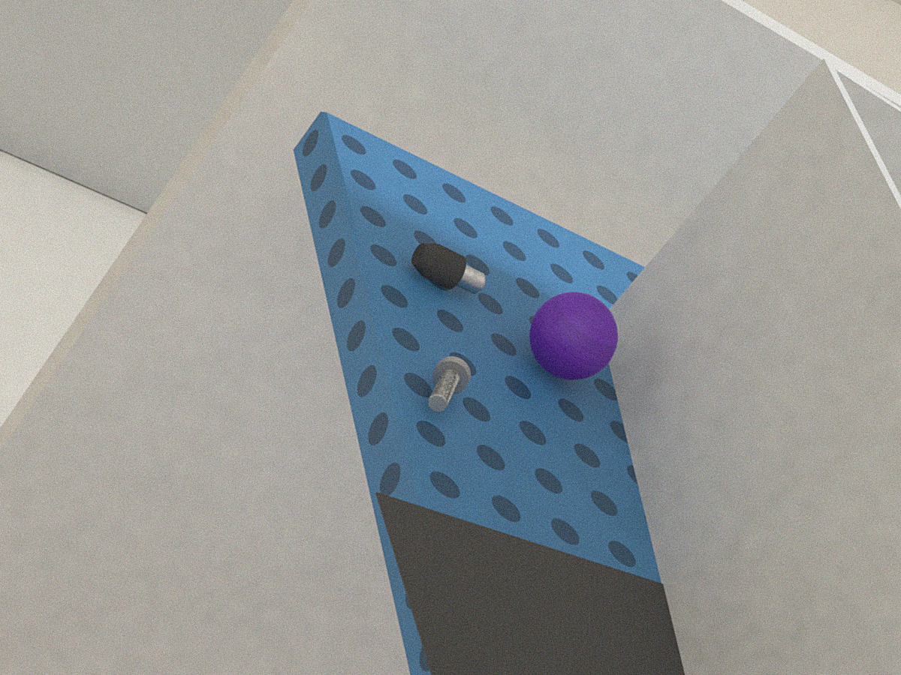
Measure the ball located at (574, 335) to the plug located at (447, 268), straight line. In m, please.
0.065
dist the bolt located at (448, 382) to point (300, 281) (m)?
0.316
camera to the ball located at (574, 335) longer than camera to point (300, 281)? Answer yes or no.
No.
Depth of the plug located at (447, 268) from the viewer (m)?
0.862
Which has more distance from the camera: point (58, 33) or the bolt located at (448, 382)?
point (58, 33)
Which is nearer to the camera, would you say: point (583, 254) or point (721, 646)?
point (721, 646)
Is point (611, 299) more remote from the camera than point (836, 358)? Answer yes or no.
Yes.
